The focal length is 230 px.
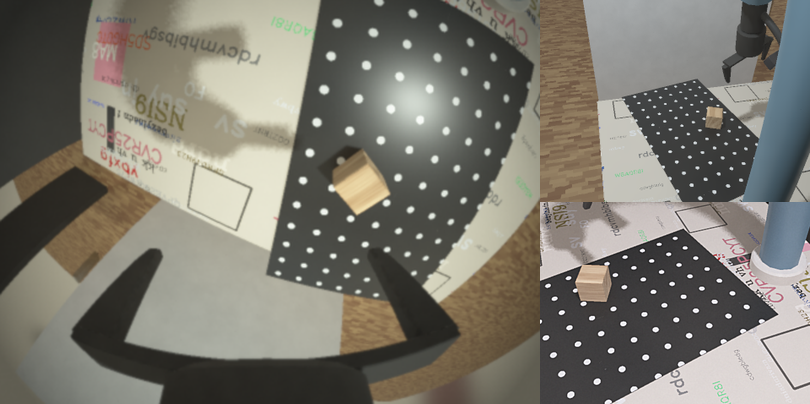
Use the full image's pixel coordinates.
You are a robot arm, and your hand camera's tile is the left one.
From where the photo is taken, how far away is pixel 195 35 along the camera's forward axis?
18.7cm

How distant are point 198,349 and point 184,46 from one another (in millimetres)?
595

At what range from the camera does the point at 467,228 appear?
0.23 meters

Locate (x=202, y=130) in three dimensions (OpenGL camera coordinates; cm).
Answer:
(-7.9, 8.2, -24.9)

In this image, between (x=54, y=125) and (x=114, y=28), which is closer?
(x=114, y=28)

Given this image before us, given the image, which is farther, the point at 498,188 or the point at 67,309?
the point at 67,309

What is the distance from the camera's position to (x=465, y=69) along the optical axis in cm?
13.8

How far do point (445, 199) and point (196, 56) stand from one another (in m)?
0.33

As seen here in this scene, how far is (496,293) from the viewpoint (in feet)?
3.43

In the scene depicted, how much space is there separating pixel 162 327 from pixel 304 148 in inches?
20.83

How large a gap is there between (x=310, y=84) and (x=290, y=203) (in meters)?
0.14

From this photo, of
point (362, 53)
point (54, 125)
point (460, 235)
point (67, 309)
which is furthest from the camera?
point (67, 309)

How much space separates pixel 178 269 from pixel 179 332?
0.19 m

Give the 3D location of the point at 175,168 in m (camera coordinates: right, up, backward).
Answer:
(-0.127, 0.045, -0.288)

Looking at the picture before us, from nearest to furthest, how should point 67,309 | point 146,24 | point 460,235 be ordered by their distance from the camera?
1. point 146,24
2. point 460,235
3. point 67,309

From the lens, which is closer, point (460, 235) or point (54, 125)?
point (460, 235)

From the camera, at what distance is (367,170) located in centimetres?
18.6

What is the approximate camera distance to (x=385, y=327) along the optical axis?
4.827ft

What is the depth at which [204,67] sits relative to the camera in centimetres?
20.6

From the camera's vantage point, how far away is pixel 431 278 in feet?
0.94

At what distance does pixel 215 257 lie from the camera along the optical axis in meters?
0.69

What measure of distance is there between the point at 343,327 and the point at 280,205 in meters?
1.74

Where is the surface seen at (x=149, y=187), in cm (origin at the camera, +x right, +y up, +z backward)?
(-18.8, 2.2, -32.1)
